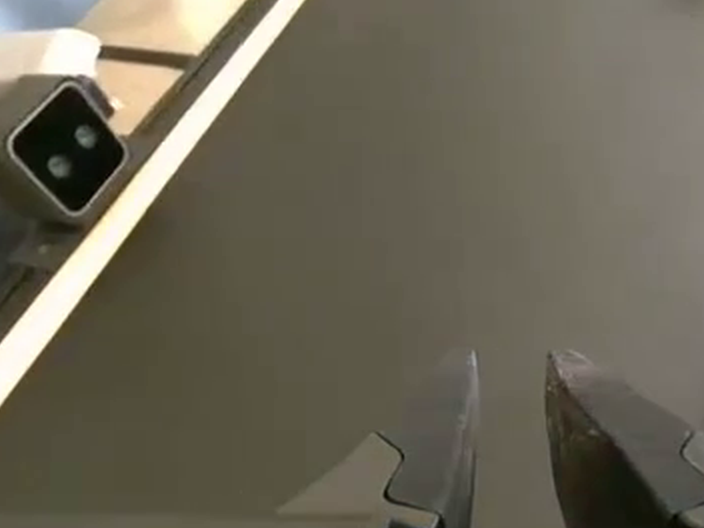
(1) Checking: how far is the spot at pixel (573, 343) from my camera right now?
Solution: Roughly 210 mm
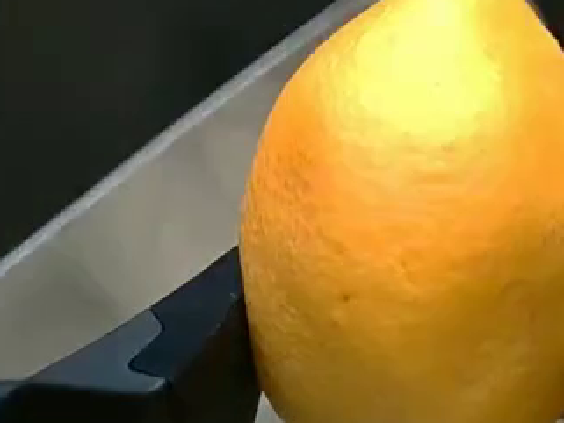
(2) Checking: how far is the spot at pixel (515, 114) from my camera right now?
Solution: Roughly 67 mm
